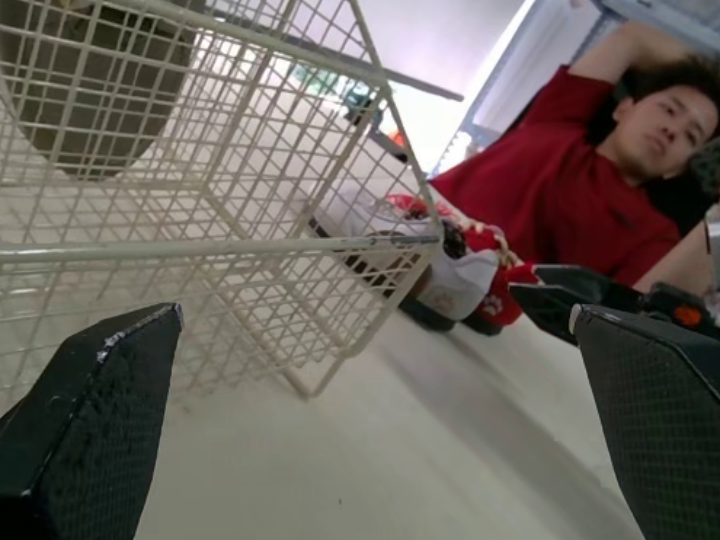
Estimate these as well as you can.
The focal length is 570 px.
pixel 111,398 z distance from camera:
69 mm.
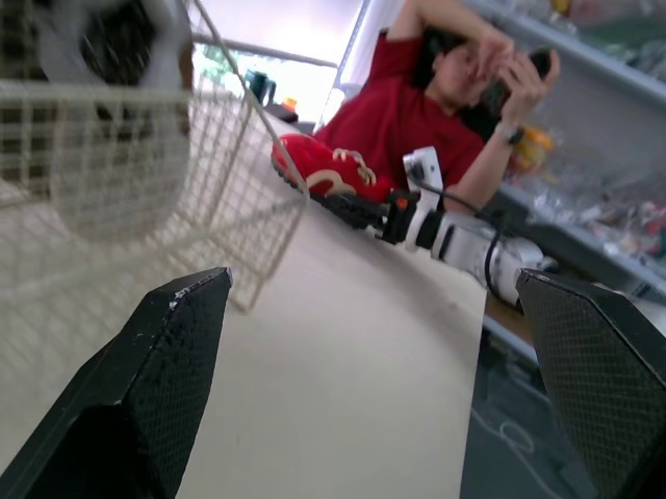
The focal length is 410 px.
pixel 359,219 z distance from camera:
493 mm.
